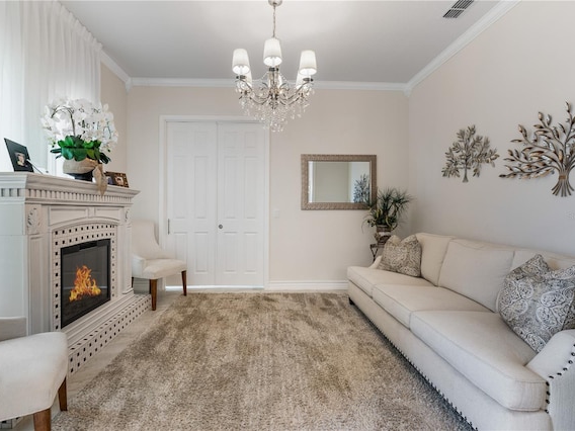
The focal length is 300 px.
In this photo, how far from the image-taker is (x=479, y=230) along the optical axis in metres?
3.04

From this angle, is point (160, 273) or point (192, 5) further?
point (160, 273)

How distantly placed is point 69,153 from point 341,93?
138 inches

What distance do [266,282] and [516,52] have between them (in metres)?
3.71

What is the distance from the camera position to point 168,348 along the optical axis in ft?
8.05

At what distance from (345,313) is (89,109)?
10.3 feet

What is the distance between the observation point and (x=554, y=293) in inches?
61.0

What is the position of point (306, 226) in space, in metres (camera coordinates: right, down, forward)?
(0.27, 0.16, 4.36)

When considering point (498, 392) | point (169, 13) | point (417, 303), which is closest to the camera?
point (498, 392)

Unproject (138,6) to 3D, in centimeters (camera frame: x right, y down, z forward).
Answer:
(-133, -186, 260)

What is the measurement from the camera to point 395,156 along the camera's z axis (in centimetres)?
445

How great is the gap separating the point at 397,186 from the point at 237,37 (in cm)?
293

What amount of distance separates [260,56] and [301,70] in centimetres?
137

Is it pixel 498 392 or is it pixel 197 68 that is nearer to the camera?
pixel 498 392

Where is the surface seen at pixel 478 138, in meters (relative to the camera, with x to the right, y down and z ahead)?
(1.90, -0.77, 3.01)

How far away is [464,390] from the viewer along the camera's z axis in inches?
63.3

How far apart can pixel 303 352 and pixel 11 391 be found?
1812 mm

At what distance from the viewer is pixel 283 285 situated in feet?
14.2

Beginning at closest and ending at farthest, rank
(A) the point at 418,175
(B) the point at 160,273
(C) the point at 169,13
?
1. (C) the point at 169,13
2. (B) the point at 160,273
3. (A) the point at 418,175

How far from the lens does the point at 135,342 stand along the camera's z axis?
2549mm

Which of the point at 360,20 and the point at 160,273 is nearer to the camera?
the point at 360,20

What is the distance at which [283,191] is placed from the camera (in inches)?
170

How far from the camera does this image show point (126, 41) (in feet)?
10.4
